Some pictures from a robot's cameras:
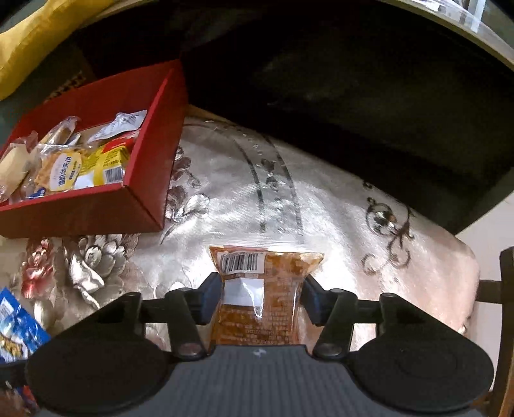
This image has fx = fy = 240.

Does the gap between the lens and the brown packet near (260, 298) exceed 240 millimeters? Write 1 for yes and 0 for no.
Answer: 0
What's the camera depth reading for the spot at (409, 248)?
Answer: 181 millimeters
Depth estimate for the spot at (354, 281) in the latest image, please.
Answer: 172 millimeters
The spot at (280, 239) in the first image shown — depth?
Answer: 191 millimeters
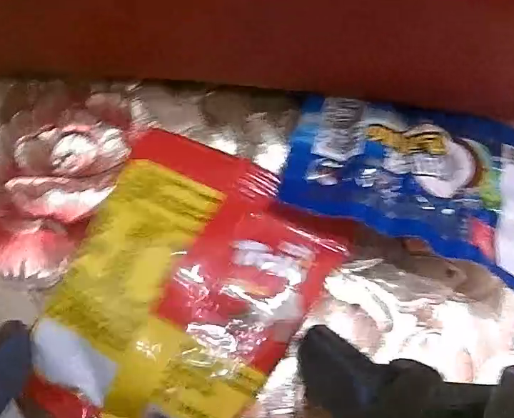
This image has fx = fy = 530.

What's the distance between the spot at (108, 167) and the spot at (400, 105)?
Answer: 103 millimeters
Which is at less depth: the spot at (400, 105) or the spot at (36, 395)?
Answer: the spot at (36, 395)
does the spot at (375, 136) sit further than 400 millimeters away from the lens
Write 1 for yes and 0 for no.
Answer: 0
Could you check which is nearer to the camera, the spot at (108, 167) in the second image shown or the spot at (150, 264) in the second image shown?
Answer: the spot at (150, 264) in the second image shown
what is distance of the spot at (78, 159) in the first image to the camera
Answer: 197 millimeters
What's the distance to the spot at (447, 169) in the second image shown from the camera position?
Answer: 157 millimeters
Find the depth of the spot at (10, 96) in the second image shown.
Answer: 186 millimeters
